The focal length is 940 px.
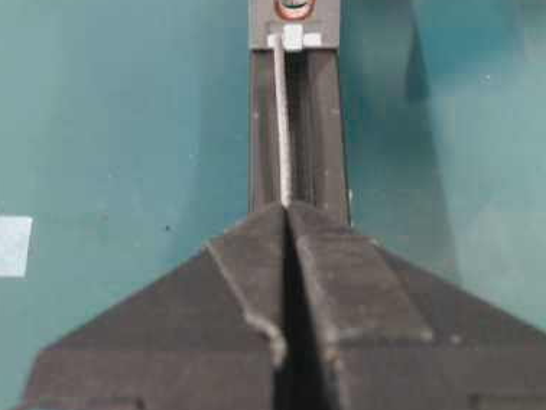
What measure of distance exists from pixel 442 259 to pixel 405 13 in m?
0.089

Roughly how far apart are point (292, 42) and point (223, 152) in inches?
1.71

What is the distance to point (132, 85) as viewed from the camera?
0.257 metres

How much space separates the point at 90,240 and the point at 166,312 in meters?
0.132

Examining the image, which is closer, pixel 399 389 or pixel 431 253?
pixel 399 389

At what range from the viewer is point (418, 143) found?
9.54 inches

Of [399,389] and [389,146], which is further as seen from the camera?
[389,146]

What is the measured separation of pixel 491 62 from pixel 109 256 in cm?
11.9

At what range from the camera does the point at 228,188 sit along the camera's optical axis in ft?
0.763

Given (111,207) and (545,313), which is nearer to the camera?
(545,313)

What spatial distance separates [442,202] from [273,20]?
0.063m

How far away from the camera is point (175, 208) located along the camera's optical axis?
0.751 feet

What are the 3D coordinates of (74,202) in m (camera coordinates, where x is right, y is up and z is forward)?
(-0.049, 0.001, 0.231)

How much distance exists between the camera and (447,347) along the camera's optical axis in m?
0.087

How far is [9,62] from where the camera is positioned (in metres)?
0.264

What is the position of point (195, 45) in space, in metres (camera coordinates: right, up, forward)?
(-0.022, 0.045, 0.267)

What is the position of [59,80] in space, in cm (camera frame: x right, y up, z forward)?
(-5.9, 3.5, 25.9)

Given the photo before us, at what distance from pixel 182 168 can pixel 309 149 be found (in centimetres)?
5.4

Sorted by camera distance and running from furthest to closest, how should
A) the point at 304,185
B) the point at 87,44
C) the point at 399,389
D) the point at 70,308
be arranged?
the point at 87,44
the point at 70,308
the point at 304,185
the point at 399,389

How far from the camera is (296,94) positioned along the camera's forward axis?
0.678 feet

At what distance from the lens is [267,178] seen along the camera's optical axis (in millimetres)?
190

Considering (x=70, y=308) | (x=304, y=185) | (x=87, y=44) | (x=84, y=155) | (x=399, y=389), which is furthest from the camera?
(x=87, y=44)

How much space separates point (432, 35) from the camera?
0.269 meters
